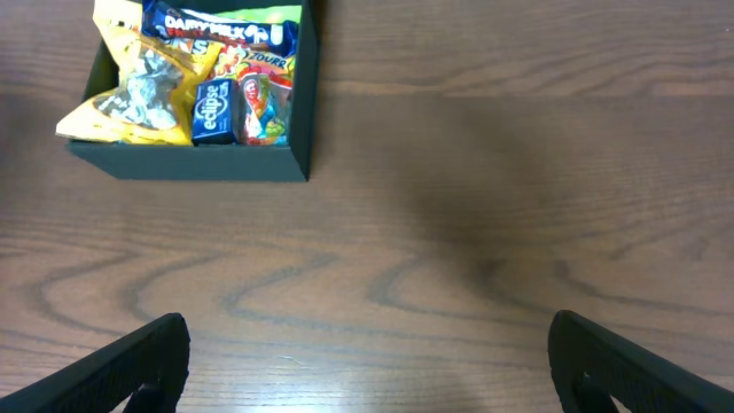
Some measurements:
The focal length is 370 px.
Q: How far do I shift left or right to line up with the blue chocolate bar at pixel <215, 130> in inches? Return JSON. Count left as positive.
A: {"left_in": 5.3}
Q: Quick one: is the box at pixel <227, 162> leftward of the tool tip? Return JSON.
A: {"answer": true}
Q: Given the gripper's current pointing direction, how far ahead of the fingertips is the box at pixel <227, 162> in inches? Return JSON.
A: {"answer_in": 9.8}
